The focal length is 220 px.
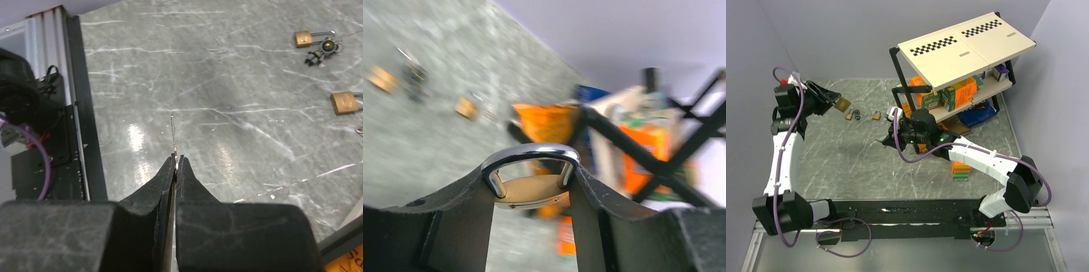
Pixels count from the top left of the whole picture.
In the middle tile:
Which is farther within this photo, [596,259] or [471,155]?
[471,155]

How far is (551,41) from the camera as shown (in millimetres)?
659

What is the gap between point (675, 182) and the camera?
1.081 feet

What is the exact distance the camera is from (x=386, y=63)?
34.2 centimetres

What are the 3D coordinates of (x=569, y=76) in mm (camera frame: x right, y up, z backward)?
(90, 213, -772)

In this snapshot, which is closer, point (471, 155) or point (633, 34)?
point (471, 155)

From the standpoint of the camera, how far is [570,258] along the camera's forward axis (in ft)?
2.268

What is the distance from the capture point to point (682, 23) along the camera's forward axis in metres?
0.543

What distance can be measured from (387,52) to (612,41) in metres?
0.548

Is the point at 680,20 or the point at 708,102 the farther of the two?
the point at 708,102

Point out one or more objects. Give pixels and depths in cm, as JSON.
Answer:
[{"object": "big brass padlock", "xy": [530, 193], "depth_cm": 14.6}]

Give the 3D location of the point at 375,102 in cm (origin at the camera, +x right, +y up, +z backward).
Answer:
(-25.1, 5.2, -32.7)

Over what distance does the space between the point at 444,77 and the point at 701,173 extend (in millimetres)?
852

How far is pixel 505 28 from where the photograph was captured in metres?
0.549

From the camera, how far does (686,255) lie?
0.031m

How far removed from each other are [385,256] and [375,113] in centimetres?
36.1

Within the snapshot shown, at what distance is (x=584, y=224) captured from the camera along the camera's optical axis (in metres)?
0.086

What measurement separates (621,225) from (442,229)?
1.88 inches
